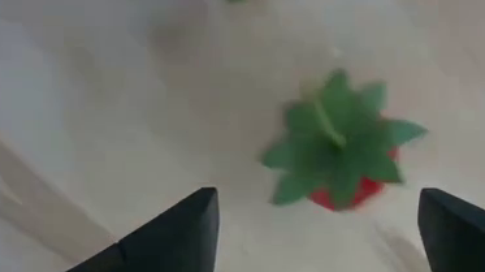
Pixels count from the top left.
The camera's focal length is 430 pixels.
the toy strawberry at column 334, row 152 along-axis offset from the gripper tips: 0.03m
